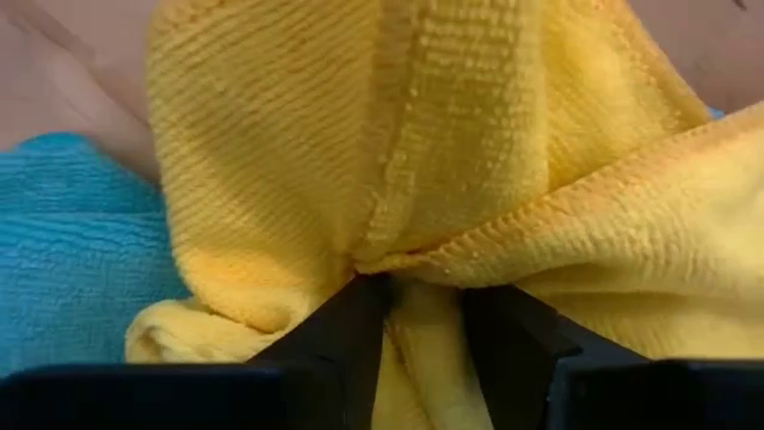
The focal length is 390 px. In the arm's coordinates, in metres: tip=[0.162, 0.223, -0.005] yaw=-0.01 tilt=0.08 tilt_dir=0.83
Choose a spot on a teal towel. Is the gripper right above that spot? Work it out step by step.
Teal towel: pixel (72, 239)
Where the gripper would land: (426, 284)
Offset right in the image: about -0.092 m
Offset up in the image: about 0.015 m
Image right, in the arm's axes = (cos(yaw), sin(yaw)) = (cos(-0.01), sin(-0.01)) = (1.000, -0.010)
Image up, in the arm's axes = (-sin(yaw), cos(yaw)) = (0.010, 1.000)
Move = offset right * image right + offset up * image up = -0.092 * (1.000, -0.010) + 0.015 * (0.010, 1.000) = (-0.092, 0.016) m
New position = tip + move = (0.162, 0.223) + (-0.092, 0.016) = (0.070, 0.239) m
Distance to move = sqrt((-0.092)^2 + 0.016^2) = 0.093 m
Lined up (within 0.02 m)? 0.093 >= 0.02, so no
